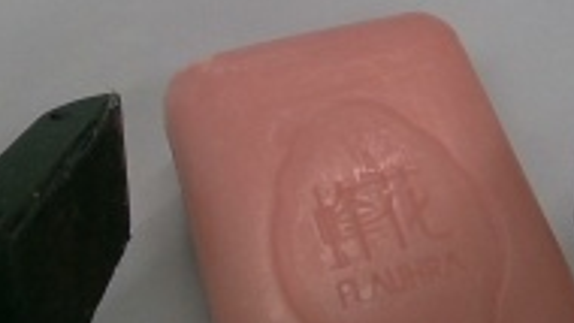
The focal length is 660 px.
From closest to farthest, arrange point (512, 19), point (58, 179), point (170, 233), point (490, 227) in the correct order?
1. point (58, 179)
2. point (490, 227)
3. point (170, 233)
4. point (512, 19)

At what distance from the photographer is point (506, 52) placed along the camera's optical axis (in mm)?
141

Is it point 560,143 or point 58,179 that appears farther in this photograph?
point 560,143

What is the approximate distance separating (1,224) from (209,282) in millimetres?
37

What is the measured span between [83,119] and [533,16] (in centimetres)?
10.4

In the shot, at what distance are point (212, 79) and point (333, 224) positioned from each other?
0.030m

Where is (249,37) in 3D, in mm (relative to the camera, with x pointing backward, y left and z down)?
(-141, 8, -27)

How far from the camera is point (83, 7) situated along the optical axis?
14.3cm

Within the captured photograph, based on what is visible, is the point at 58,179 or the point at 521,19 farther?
the point at 521,19

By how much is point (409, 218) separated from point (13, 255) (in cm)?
5.4

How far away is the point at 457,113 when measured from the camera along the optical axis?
103 millimetres

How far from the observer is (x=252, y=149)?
3.92 inches

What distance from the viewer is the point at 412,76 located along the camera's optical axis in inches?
4.15

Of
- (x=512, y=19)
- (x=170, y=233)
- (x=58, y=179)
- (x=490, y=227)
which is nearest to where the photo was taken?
(x=58, y=179)

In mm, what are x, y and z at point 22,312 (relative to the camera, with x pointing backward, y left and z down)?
(-68, 27, 15)

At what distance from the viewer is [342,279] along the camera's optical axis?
0.092m

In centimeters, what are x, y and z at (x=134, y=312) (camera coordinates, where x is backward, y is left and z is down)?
(-11.8, 2.7, 2.6)

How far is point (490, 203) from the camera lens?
0.319 ft

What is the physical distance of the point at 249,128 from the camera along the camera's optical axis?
101mm

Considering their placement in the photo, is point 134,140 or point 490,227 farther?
point 134,140

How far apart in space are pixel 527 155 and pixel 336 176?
2.10 inches

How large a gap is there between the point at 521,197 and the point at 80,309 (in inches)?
2.50

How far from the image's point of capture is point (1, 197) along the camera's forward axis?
0.070 m
